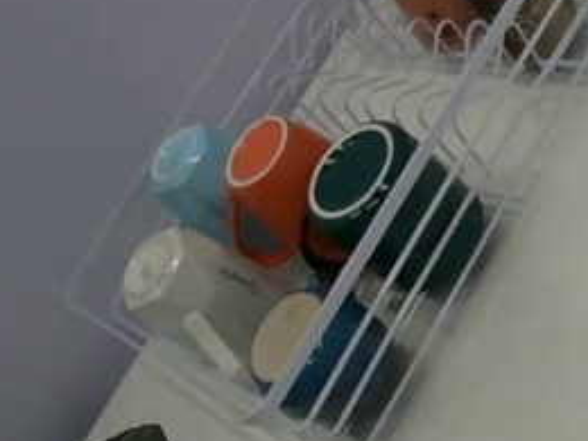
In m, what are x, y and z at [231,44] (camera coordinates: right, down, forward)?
(-0.056, -0.167, 0.888)

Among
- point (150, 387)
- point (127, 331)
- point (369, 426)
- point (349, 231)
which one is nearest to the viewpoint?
point (349, 231)

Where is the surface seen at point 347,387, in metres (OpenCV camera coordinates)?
(0.033, 0.102, 0.539)

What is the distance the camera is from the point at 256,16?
0.90 meters

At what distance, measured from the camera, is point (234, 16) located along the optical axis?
34.76 inches

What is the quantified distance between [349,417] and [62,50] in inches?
16.50

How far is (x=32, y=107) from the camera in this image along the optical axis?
0.81m

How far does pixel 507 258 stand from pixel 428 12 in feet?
0.71

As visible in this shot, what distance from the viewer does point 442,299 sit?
59.7 centimetres

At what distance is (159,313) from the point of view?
610mm

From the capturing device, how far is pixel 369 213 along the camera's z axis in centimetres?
53.4

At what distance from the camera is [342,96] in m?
0.83

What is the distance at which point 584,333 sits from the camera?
49.7 cm

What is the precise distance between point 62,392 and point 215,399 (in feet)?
0.69

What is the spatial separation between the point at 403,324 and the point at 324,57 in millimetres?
369

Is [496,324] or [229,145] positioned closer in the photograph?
[496,324]

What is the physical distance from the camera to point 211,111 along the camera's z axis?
0.89m

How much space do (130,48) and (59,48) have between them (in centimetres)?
6.1

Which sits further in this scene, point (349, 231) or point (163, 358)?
point (163, 358)

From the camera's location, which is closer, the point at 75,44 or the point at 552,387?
the point at 552,387

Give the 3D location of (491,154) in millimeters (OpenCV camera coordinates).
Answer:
(144, -48, 640)

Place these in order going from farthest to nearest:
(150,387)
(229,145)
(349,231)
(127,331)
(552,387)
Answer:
(127,331)
(150,387)
(229,145)
(349,231)
(552,387)

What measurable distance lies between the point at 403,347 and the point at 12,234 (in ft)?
1.28
